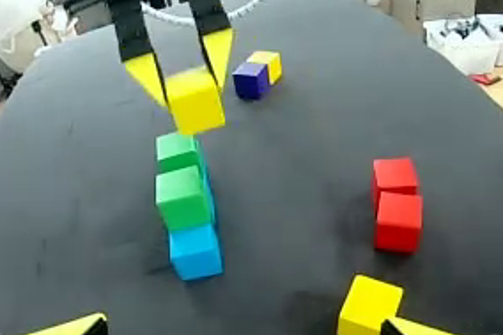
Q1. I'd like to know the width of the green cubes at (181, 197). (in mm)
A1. 35 mm

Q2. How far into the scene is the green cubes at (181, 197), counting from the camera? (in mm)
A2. 240 mm

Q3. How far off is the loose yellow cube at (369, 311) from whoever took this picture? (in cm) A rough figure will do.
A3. 19 cm

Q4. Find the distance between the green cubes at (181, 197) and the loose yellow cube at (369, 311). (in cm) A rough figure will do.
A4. 14 cm

